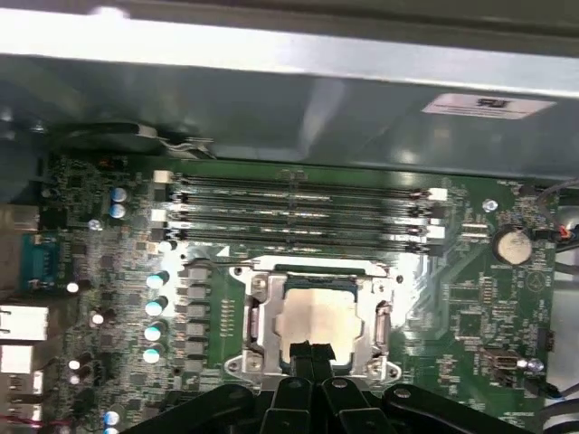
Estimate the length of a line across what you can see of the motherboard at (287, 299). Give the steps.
Physical size ≈ 30.8 cm
Edges: (19, 290), (550, 308)
Size in the image = √((550 − 19)² + (308 − 290)²) = 531 px
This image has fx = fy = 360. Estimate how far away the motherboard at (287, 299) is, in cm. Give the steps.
Depth = focal length × physical size / size in the image = 360 × 30.8 / 531 = 20.9 cm
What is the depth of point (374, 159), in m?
0.19
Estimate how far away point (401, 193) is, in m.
0.21
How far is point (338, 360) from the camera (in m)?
0.20
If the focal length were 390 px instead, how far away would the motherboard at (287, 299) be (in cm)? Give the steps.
Depth = focal length × physical size / size in the image = 390 × 30.8 / 531 = 22.6 cm
